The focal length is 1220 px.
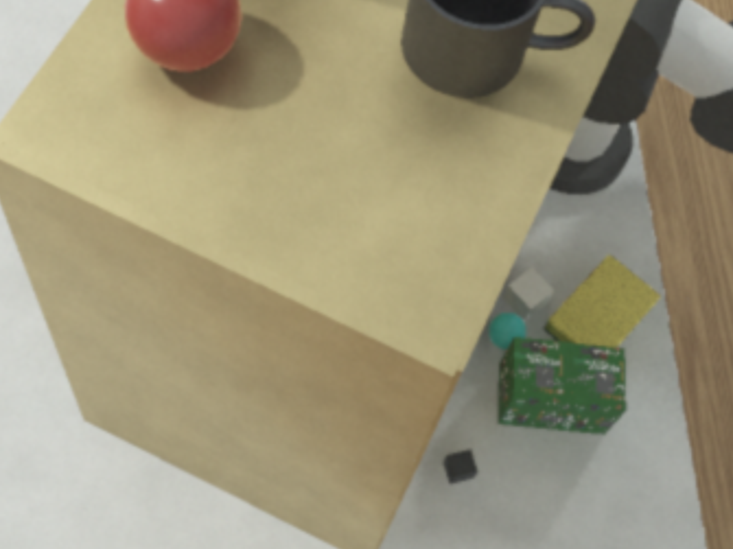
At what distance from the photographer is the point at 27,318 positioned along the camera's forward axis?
1269 mm

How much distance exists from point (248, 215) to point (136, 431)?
1.619 ft

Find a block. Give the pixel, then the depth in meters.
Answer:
(528, 294), 1.294 meters

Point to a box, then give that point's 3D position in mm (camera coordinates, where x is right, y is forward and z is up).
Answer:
(561,386), at (191, 1204, -109)

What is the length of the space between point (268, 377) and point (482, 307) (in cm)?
19.7

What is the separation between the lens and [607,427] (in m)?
1.250

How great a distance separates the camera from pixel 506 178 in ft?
2.502

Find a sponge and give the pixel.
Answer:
(602,307)

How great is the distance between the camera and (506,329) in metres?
1.271

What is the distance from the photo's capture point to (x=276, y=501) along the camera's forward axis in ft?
3.777

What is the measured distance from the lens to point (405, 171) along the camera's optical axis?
758mm

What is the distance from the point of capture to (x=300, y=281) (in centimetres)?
72.1

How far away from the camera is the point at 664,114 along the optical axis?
2179mm

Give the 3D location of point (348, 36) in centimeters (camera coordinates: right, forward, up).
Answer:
(-1.2, 79.7, 15.7)

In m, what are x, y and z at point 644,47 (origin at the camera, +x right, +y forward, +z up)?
(0.259, 1.132, 0.212)
